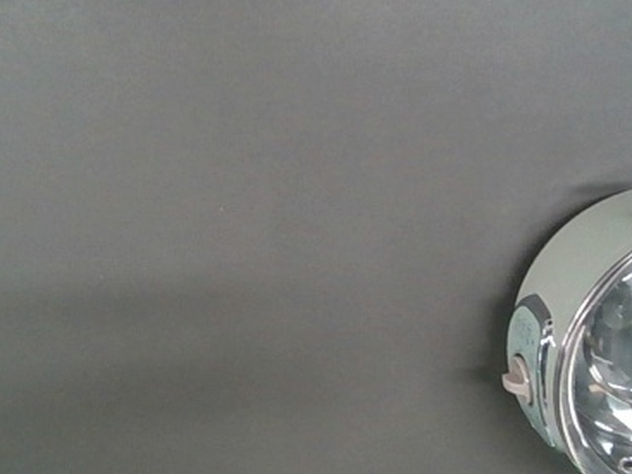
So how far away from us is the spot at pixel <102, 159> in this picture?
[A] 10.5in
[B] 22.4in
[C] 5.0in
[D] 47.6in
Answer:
[B]
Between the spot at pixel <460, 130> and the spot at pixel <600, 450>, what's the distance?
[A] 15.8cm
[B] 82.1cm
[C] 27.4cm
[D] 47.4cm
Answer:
[C]
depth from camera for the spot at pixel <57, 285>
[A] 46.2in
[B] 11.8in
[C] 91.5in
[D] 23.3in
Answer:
[D]
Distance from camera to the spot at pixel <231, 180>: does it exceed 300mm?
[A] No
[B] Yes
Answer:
[B]
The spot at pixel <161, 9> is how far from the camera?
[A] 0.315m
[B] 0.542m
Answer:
[B]
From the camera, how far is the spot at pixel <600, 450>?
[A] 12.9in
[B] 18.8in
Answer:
[B]
